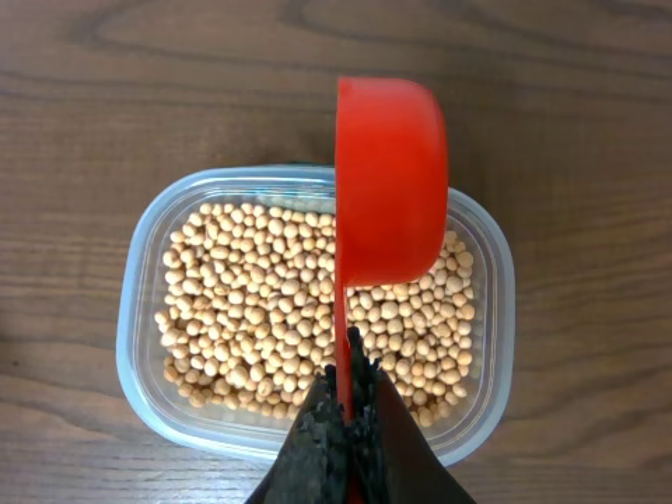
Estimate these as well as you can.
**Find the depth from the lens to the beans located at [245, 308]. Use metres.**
0.201

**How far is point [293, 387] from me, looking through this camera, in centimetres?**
19.4

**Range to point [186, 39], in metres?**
0.279

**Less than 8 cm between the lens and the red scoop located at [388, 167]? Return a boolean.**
false

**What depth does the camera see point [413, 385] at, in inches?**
7.8

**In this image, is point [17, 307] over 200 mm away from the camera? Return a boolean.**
true

